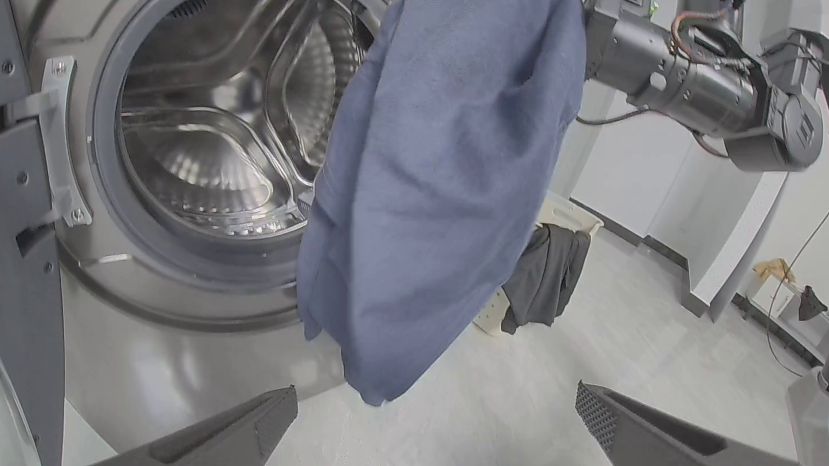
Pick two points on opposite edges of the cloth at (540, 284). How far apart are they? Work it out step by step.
True span ≈ 23.4 cm
Endpoints: (520, 324), (568, 229)
Span in pixels = √((568 - 520)² + (324 - 229)²) = 106 px
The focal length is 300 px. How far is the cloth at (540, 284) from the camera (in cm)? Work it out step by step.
Distance = focal length · true span / span in pixels = 300 · 23.4 / 106 = 66.2 cm
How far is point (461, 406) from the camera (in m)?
0.570
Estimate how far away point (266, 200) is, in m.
0.544
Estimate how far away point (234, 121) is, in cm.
42.8
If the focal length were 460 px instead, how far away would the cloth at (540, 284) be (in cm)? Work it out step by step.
Distance = focal length · true span / span in pixels = 460 · 23.4 / 106 = 101.5 cm
